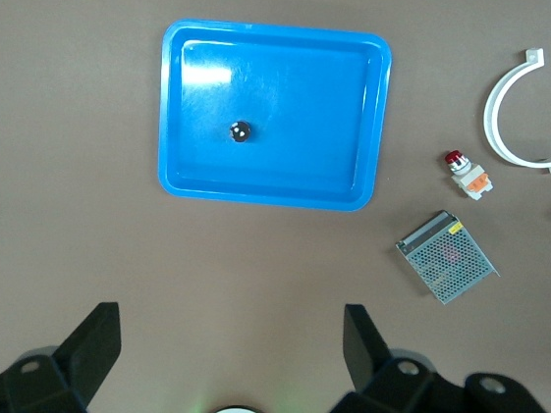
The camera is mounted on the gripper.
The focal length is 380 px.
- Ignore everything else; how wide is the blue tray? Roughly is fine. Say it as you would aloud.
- thirty-three centimetres
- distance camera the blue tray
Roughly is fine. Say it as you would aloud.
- fifty-nine centimetres
